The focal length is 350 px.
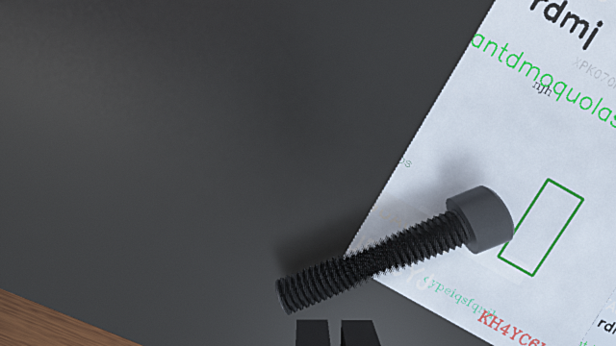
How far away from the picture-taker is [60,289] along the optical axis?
207 millimetres

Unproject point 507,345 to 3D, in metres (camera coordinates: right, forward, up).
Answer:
(0.116, 0.201, -0.100)

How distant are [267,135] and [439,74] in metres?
0.10

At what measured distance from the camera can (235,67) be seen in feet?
0.63

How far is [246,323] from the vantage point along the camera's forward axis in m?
0.21

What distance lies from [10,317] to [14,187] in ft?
3.51

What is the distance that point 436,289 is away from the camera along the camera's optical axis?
199mm

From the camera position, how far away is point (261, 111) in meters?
0.19

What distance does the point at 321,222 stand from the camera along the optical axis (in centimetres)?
19.9

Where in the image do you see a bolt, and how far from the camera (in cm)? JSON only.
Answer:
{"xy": [463, 224], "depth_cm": 17.0}

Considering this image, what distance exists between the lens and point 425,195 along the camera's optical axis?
7.63 inches

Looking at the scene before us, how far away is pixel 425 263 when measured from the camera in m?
0.20

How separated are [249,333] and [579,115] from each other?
0.730ft

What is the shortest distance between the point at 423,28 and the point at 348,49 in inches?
1.64

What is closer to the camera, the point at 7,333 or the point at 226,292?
the point at 226,292

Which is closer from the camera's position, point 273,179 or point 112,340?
point 273,179

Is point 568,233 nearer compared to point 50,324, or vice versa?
point 568,233

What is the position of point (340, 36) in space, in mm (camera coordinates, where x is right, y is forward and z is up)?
(18, 188, 75)
